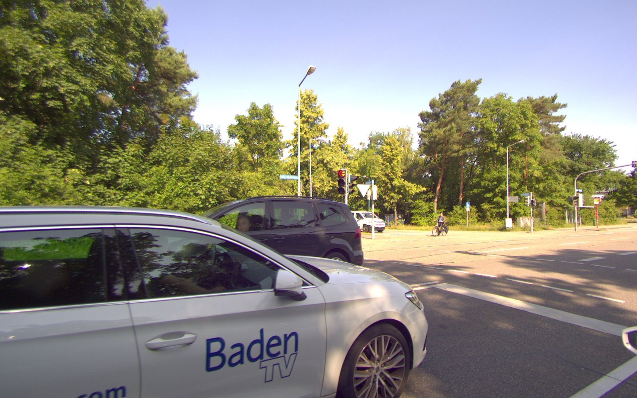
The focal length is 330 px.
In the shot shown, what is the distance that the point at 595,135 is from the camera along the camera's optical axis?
56.1 meters

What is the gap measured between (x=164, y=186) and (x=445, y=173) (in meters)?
42.0

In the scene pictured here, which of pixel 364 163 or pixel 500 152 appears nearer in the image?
pixel 500 152

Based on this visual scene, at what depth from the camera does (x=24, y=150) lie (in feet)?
41.3

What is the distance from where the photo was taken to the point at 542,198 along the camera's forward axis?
37988 millimetres

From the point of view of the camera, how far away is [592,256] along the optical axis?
1019cm

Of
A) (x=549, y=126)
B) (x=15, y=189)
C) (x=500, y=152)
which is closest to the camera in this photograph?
(x=15, y=189)

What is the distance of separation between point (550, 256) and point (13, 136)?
20041mm

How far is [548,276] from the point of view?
7119mm

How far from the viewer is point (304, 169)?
3057 centimetres

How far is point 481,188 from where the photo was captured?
37813 millimetres

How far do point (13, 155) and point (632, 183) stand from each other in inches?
2976

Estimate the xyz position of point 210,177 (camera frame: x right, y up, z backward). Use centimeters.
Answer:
(-548, 114, -1617)

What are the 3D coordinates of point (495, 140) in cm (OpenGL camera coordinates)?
(2028, 681, -3799)

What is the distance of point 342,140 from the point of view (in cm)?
4699

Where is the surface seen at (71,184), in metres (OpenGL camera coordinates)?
(-10.68, 0.68, -13.99)

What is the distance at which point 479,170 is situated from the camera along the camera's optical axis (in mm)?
44776

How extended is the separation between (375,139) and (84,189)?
164 ft

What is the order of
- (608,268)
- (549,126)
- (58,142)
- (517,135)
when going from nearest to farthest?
(608,268)
(58,142)
(517,135)
(549,126)

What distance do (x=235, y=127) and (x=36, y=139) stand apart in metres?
15.8

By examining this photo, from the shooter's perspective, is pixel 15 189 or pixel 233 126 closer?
pixel 15 189

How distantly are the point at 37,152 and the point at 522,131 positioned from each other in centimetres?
4136

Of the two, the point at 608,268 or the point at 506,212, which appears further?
the point at 506,212
